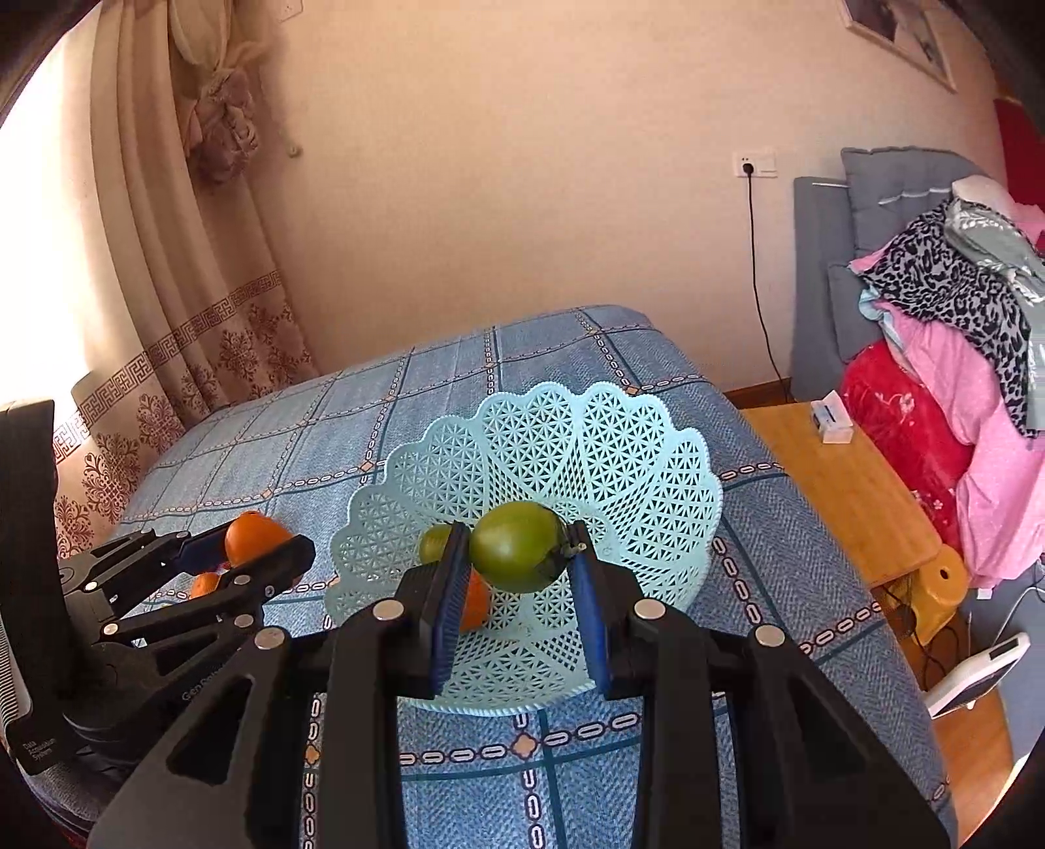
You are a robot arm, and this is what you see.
**Question:** How far into the scene is the pale blue lattice basket, counting from the camera?
**Answer:** 26.0 cm

**Question:** Could a parallel gripper set to 1 cm close around the green fruit seen at 516,543? Write 1 for yes and 0 for no.
**Answer:** 0

**Question:** Which of the green fruit seen at 516,543 or the orange seen at 252,535 is the shorter distance from the camera?
**Answer:** the green fruit

